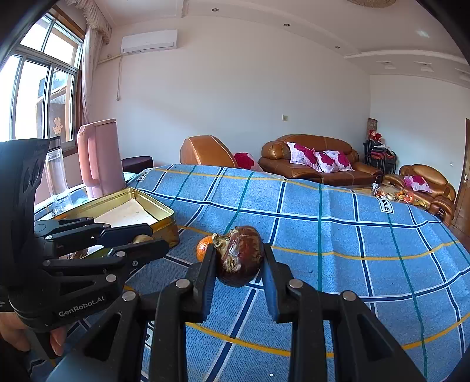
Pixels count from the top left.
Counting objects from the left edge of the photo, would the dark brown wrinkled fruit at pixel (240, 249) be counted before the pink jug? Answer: no
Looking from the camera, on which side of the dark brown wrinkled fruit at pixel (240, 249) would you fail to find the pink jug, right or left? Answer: right
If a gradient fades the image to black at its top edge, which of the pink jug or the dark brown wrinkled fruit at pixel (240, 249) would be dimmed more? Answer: the pink jug
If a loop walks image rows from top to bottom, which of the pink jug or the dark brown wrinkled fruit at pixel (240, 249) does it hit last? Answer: the dark brown wrinkled fruit
